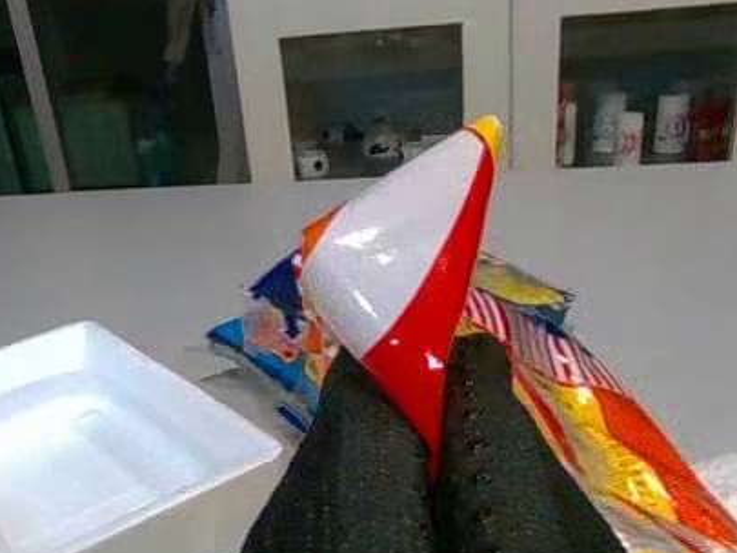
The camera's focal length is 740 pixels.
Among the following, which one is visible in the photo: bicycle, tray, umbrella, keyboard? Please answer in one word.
Tray
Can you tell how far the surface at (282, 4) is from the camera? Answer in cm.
93.4 cm.
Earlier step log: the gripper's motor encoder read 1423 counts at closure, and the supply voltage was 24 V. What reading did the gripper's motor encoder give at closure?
1423 counts
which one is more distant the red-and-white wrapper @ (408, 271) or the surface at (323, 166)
The surface at (323, 166).
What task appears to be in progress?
Picking up packaged items from a table.
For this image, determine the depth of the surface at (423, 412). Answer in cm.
7.2 cm.
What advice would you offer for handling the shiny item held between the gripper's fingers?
Grip it gently to avoid crushing it.
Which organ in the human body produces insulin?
The pancreas
